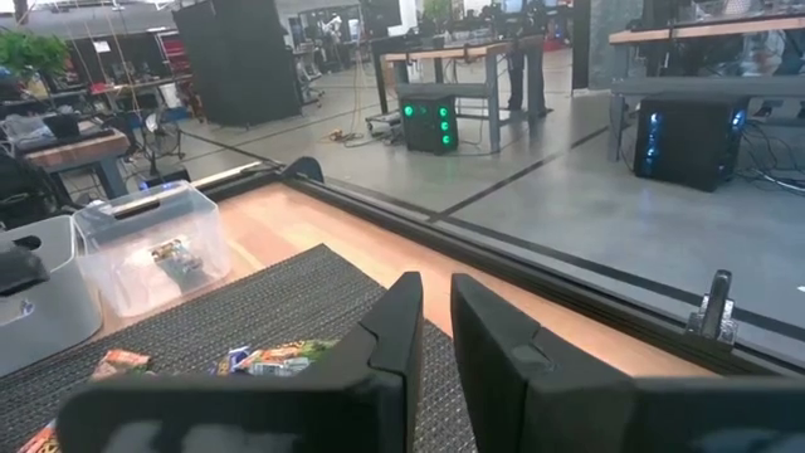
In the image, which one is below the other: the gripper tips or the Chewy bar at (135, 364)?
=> the Chewy bar at (135, 364)
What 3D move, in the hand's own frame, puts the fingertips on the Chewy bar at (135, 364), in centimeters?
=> left by 23.3 cm / down by 16.9 cm / forward by 17.6 cm
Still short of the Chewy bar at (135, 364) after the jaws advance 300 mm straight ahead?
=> no
